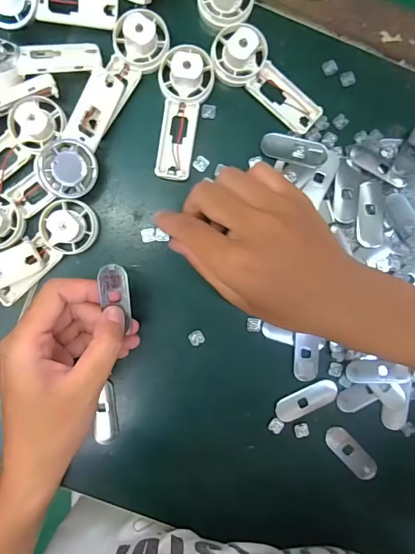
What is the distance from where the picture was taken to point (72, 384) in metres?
0.225

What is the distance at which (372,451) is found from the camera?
33.1 cm

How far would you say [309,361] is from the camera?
318 mm

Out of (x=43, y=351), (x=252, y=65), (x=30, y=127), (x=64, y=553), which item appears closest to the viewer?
(x=43, y=351)

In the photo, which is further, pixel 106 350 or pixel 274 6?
pixel 274 6

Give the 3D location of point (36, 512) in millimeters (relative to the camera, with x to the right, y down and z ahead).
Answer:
(-101, 138, 235)

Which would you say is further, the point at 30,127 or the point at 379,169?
the point at 379,169

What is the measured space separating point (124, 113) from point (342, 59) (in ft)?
0.559

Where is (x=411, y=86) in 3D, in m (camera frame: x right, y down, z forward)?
(0.156, -0.147, 0.311)

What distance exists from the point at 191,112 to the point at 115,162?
68 mm

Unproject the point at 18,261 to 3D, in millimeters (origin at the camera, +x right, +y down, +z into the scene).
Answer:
(-133, -11, 272)

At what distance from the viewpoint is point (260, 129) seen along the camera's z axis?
30.1cm

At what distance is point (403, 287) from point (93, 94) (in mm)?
238

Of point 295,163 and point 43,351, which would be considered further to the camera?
point 295,163

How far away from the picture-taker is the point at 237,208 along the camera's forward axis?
23.1 cm

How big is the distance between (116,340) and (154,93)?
0.183 m

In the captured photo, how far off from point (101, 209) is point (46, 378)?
0.131 m

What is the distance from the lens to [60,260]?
11.41 inches

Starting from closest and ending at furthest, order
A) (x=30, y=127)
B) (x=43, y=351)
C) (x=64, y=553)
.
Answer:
(x=43, y=351) < (x=30, y=127) < (x=64, y=553)

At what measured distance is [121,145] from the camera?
29.5 centimetres

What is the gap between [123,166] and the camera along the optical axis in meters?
0.296

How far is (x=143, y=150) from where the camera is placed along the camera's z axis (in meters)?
0.296

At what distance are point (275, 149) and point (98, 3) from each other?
16.3 centimetres
